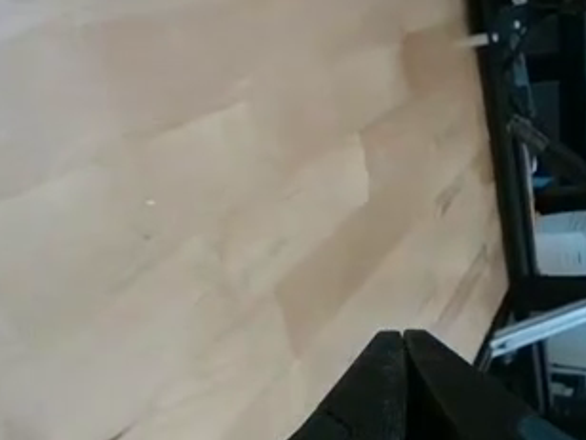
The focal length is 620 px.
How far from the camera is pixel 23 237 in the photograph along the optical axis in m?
0.214

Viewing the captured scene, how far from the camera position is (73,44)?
0.234 metres

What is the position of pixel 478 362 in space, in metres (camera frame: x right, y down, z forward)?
(0.198, 0.152, 0.636)

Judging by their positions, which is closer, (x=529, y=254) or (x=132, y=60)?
(x=132, y=60)

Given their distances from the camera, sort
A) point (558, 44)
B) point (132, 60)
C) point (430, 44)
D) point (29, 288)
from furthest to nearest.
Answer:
point (558, 44) → point (430, 44) → point (132, 60) → point (29, 288)

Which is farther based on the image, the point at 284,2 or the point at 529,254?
the point at 529,254

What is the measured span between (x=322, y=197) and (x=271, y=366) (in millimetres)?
109

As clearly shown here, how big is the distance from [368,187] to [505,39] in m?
0.329

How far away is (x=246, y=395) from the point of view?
1.018ft

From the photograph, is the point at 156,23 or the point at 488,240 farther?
the point at 488,240

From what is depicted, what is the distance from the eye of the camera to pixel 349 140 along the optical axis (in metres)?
0.408

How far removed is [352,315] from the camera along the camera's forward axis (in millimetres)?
406

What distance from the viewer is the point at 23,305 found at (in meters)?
0.213

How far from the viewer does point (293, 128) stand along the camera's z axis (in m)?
0.354

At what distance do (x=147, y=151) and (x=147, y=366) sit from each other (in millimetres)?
89

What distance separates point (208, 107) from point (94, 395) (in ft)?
0.451

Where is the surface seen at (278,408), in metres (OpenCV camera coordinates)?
(-0.007, 0.103, 0.333)

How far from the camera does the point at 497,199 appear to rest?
0.712m

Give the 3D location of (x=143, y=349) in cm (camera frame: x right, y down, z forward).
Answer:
(-6.1, 5.3, 25.6)

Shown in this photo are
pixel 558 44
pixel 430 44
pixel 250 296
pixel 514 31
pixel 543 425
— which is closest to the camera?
pixel 543 425

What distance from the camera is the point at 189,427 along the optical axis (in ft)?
0.905

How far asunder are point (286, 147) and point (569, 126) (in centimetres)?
84.8

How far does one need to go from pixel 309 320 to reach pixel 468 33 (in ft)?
1.371
